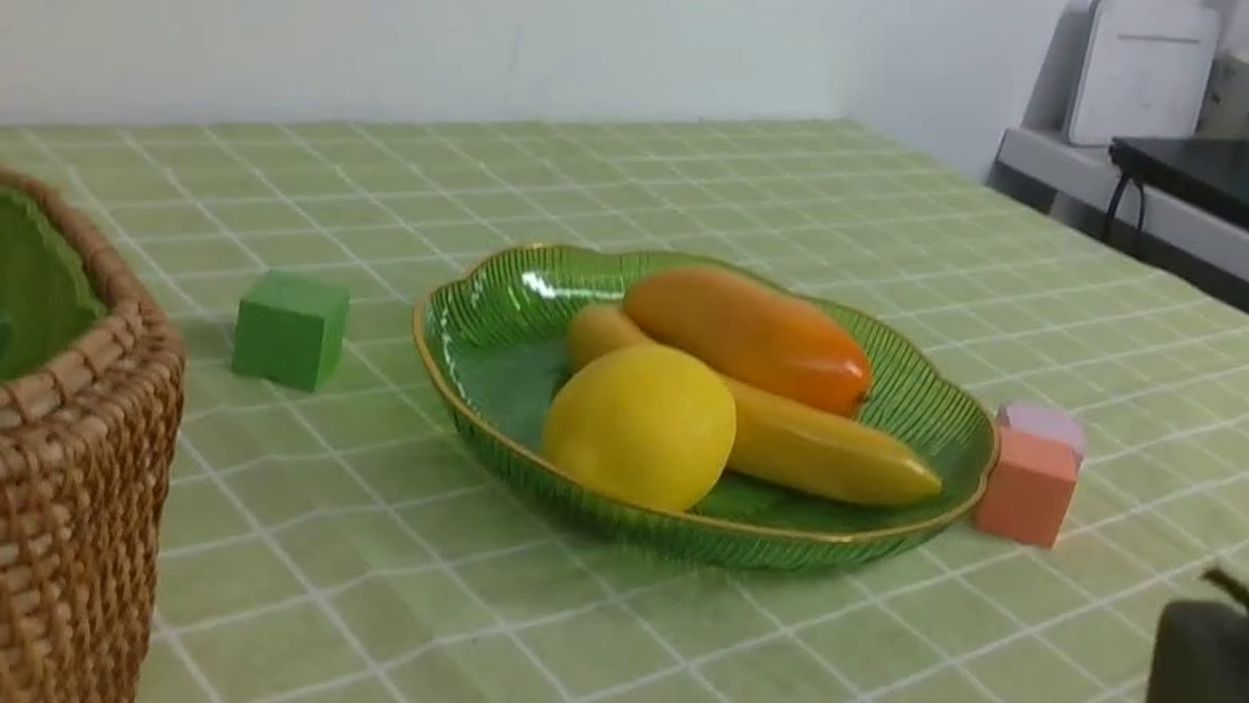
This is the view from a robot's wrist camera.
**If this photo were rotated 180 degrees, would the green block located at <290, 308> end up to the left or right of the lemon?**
right

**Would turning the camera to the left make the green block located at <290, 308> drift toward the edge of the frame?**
no

